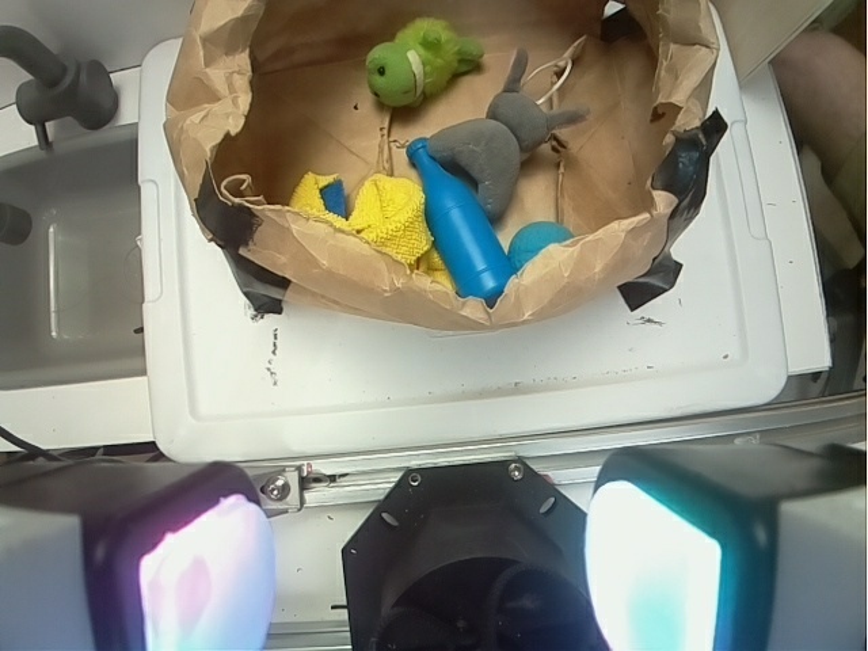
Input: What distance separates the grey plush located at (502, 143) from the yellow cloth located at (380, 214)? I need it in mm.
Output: approximately 79 millimeters
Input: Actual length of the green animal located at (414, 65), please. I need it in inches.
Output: approximately 2.5 inches
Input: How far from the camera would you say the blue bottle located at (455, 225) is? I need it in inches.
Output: approximately 9.8 inches
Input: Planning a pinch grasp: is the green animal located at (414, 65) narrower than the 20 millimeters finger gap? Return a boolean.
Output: false
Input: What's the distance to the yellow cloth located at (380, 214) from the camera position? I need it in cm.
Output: approximately 24.3 centimeters
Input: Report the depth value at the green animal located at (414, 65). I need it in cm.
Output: approximately 25.2 centimeters
